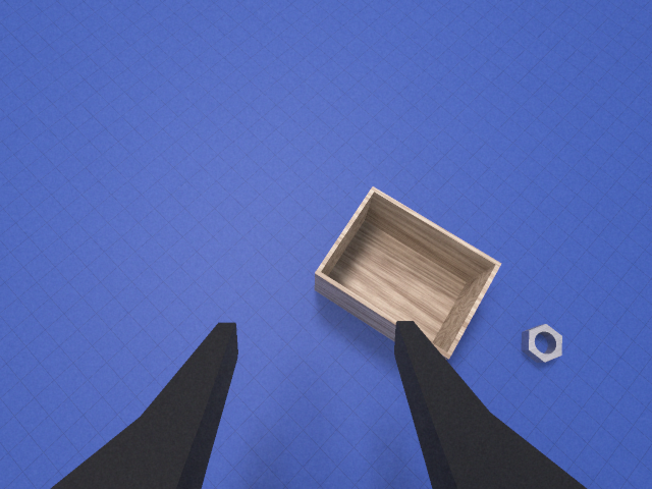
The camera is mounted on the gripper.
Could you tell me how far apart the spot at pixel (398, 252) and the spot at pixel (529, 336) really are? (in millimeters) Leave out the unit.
75
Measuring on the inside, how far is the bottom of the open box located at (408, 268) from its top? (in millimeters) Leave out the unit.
39
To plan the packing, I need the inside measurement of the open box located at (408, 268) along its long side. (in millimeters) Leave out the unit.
61
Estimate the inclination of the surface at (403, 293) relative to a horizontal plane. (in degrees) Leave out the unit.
0
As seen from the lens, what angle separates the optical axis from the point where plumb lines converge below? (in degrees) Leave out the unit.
16
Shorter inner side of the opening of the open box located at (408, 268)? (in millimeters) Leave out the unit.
44
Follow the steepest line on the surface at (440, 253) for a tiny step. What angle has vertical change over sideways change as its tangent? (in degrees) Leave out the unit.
90
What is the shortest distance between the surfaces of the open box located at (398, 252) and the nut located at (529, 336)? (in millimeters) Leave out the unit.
34
